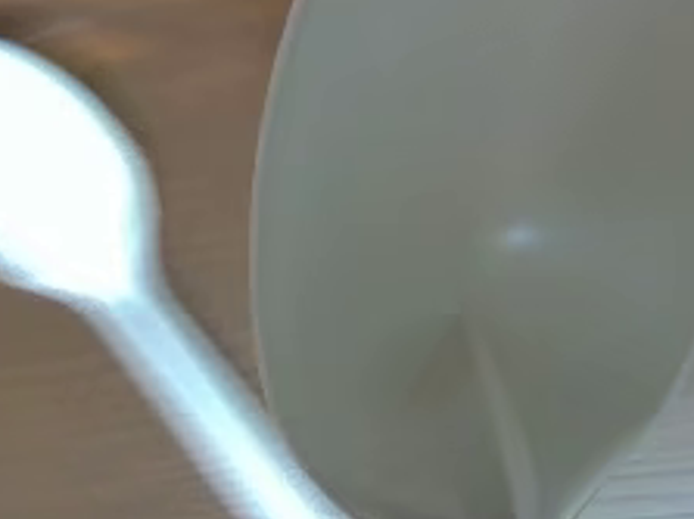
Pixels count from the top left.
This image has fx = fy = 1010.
(1) Depth estimate for point (63,26), please.
1) 14.3 cm
2) 25.1 cm
Solution: 2)
(2) How far apart, point to point, are point (35,262) and point (63,26)?
1) 5.7 cm
2) 3.3 cm
3) 17.2 cm
4) 9.9 cm
Solution: 1)
(3) depth from camera for point (144,411)
1) 90.3 cm
2) 25.5 cm
3) 48.0 cm
Solution: 2)
